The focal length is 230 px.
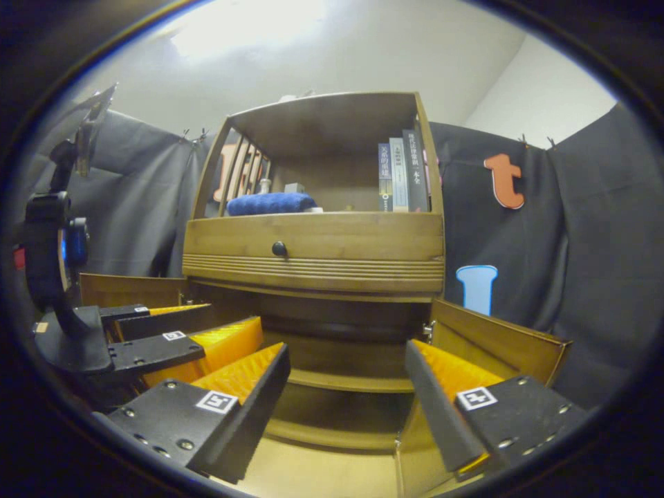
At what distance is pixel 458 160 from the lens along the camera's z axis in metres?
0.692

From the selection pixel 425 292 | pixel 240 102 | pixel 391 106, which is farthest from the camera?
pixel 240 102

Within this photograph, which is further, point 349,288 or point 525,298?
point 525,298

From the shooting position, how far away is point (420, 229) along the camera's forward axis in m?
0.299

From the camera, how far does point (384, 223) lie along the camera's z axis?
309mm

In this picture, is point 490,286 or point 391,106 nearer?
point 391,106

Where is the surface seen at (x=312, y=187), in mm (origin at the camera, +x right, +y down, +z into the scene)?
(-67, -232, 714)

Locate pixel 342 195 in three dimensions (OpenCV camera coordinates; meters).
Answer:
(0.031, -0.195, 0.693)

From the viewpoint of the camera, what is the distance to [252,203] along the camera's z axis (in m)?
0.381

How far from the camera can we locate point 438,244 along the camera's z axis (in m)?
0.291

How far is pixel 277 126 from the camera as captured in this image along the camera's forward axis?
0.578 meters

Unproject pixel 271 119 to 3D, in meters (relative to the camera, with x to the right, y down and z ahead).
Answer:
(-0.188, -0.442, 0.543)

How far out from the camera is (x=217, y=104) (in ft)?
4.150

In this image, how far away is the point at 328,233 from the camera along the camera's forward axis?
0.316 metres

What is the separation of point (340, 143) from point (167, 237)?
2.576 feet

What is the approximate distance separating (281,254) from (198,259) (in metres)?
0.167

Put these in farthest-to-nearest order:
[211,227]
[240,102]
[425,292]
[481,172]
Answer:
1. [240,102]
2. [481,172]
3. [211,227]
4. [425,292]

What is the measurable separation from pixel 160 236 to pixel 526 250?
4.613 ft

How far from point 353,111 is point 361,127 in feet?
0.254

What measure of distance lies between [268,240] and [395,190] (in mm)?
283

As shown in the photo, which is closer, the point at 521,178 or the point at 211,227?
the point at 211,227

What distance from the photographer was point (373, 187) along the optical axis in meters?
0.682

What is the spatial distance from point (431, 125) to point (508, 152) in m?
0.381
